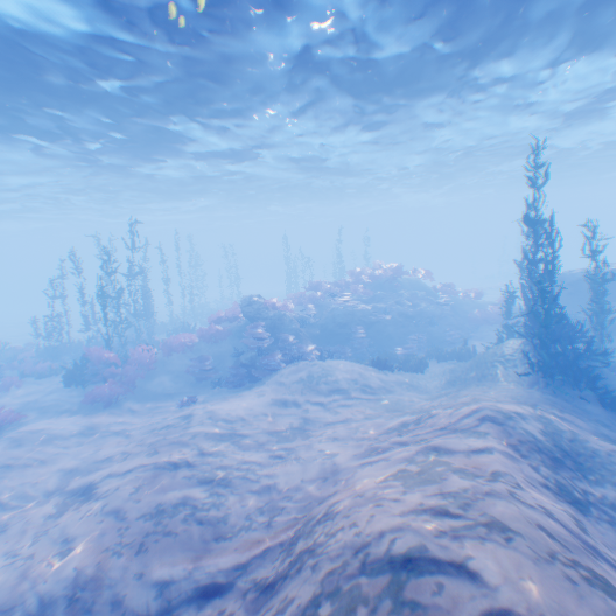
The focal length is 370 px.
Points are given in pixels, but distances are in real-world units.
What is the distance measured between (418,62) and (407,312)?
1325 cm

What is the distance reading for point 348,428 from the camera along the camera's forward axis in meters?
10.2

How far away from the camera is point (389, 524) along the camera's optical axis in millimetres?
4008

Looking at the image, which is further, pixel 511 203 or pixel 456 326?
pixel 511 203

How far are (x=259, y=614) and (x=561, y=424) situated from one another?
22.5 ft

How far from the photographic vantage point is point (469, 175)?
132 feet

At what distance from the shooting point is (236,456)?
9.17 meters

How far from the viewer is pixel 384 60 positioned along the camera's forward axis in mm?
13399

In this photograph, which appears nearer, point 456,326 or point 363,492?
point 363,492

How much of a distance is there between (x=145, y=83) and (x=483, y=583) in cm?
1665

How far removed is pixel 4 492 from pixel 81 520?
4.23 metres

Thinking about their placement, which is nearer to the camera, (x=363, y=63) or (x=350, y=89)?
(x=363, y=63)

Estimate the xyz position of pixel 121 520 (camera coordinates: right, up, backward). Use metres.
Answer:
(-3.45, -3.89, -6.94)

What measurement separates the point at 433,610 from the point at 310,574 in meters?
1.40

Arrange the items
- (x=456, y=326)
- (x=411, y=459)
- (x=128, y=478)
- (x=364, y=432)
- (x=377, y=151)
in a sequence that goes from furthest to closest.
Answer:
(x=377, y=151), (x=456, y=326), (x=364, y=432), (x=128, y=478), (x=411, y=459)

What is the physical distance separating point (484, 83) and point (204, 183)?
24.1 metres

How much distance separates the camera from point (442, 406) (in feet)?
30.3

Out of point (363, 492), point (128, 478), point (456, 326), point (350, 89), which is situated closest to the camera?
point (363, 492)

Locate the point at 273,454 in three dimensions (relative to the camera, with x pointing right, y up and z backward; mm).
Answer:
(-866, -3500, -9218)

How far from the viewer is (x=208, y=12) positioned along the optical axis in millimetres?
9723

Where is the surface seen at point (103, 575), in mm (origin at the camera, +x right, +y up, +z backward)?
(-3207, -4144, -5900)

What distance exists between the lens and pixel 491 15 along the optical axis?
37.1 ft

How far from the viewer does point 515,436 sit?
6.94 metres
